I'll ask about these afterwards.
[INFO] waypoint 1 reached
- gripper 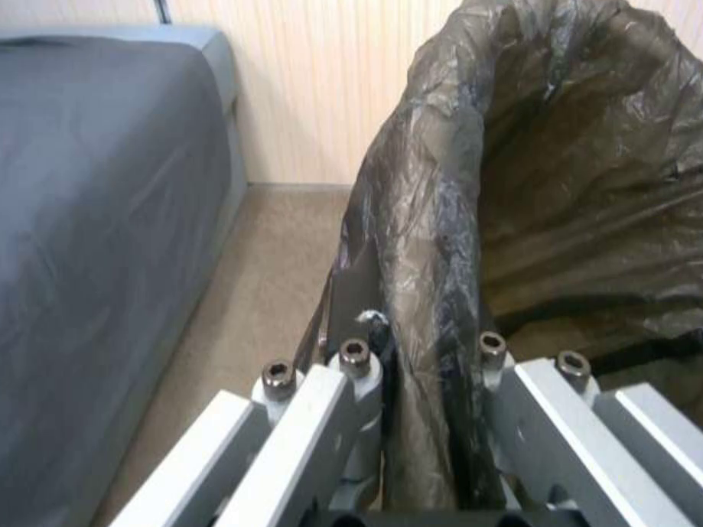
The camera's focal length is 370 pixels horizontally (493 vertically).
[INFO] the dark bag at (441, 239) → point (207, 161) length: 58.6cm
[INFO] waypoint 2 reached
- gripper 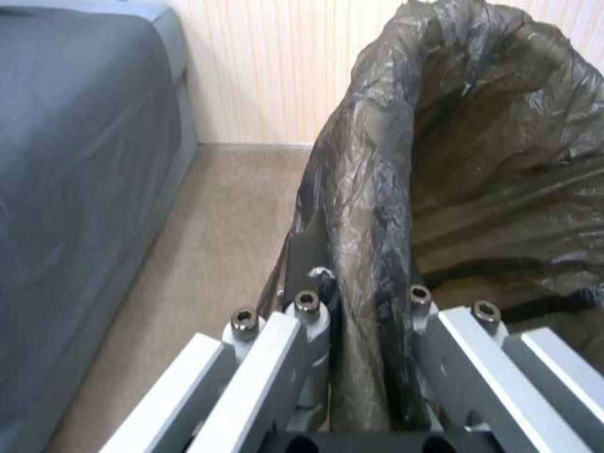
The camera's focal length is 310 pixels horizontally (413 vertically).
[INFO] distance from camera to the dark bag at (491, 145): 19.7cm
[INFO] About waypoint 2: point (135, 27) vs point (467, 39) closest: Point (467, 39)
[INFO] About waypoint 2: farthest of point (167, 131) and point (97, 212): Point (167, 131)
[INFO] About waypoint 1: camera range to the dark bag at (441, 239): 11.3cm
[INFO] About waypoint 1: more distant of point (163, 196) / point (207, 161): Point (207, 161)
